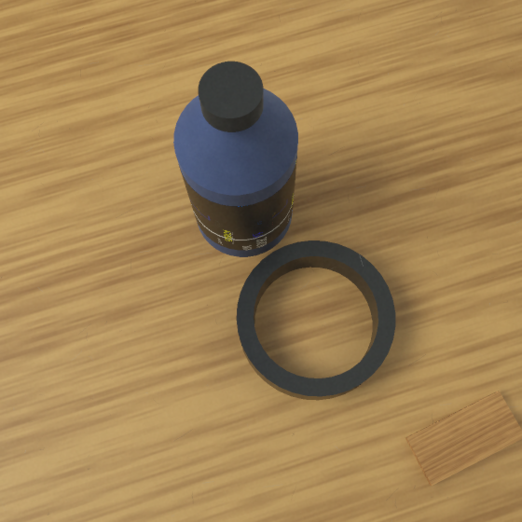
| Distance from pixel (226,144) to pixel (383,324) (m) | 0.15 |
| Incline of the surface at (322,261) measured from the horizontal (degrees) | 89 |
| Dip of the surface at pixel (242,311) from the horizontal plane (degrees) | 0 |
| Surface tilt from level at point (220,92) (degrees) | 0 |
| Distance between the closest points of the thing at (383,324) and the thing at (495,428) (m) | 0.04 |
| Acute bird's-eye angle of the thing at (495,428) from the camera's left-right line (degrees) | 25 |
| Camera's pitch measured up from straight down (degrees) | 17 |
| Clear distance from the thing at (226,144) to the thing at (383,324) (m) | 0.01 |
